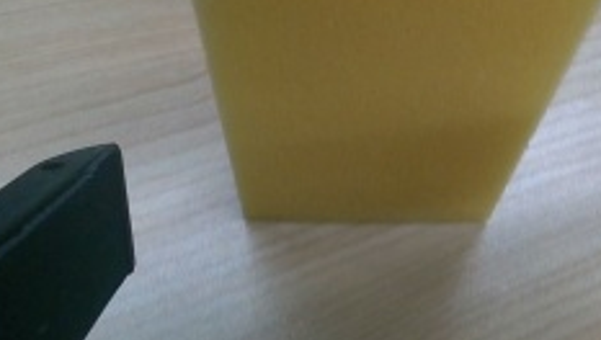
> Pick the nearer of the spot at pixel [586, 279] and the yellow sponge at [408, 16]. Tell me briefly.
That's the yellow sponge at [408, 16].
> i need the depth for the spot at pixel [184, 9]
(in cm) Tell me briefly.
Roughly 20 cm.
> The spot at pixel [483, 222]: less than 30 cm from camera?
Yep
